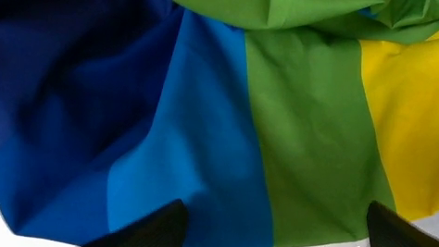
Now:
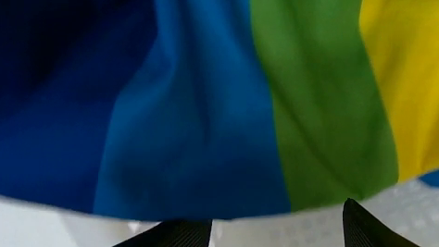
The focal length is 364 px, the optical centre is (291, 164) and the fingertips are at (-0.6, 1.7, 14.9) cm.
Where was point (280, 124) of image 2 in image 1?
[270, 174]
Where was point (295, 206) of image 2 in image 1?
[281, 243]
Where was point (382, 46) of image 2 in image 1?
[381, 95]
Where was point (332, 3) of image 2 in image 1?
[329, 65]
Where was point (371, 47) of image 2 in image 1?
[371, 97]
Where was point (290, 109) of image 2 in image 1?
[280, 161]
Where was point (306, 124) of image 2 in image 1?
[296, 173]
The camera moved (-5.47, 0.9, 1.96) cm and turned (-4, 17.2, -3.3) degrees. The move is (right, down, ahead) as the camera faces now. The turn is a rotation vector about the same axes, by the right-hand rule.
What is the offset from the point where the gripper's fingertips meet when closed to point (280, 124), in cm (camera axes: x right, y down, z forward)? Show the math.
In image 1: (270, 174)
Lens distortion: small
Without the rotation = (270, 174) rotated by (4, -17.2, 3.3) degrees = (155, 144)
Parallax in x = 155 - 280 = -125 px
Pixels from centre = 155 - 291 = -136 px
Depth = (focal length * move right - pixels from centre * move ahead) / parallax = (364 * (-5.47) - (-136) * 1.96) / (-125) = (-1991.08 - (-266.56)) / (-125) = -1724.52 / (-125) = 13.8 cm
Right of the camera = (x - centre x) * depth / focal length = (280 - 291) * 13.8 / 364 = -0.4 cm
Down from the camera = (y - centre y) * depth / focal length = (124 - 164) * 13.8 / 364 = -1.5 cm
From the fingertips = (right, down, depth) - fingertips = (-0.4, -1.5, 13.8) - (-0.6, 1.7, 14.9) = (0.2, -3.2, -1.1) cm
Would the fingertips close on that exact spot? no
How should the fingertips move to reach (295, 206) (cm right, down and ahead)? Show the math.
In image 1: (281, 243)
Lens distortion: small
Without the rotation = (281, 243) rotated by (4, -17.2, 3.3) degrees = (164, 216)
Parallax in x = 164 - 295 = -131 px
Pixels from centre = 164 - 291 = -127 px
Depth = (focal length * move right - pixels from centre * move ahead) / parallax = (364 * (-5.47) - (-127) * 1.96) / (-131) = (-1991.08 - (-248.92)) / (-131) = -1742.16 / (-131) = 13.3 cm
Right of the camera = (x - centre x) * depth / focal length = (295 - 291) * 13.3 / 364 = 0.1 cm
Down from the camera = (y - centre y) * depth / focal length = (206 - 164) * 13.3 / 364 = 1.5 cm
From the fingertips = (right, down, depth) - fingertips = (0.1, 1.5, 13.3) - (-0.6, 1.7, 14.9) = (0.7, -0.2, -1.6) cm
Would the fingertips close on that exact spot? maybe
